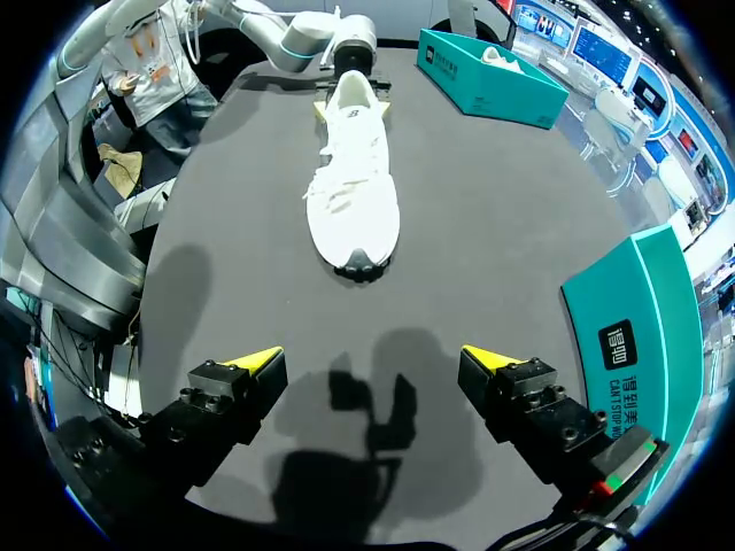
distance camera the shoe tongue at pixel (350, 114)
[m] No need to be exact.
That's 0.29 m.
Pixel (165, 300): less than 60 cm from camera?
Yes.
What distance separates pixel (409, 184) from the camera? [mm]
I'd say 334 mm.
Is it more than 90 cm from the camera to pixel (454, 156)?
No.
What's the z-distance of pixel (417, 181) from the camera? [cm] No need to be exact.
Somewhere near 34 cm.
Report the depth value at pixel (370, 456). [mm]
Depth: 186 mm.
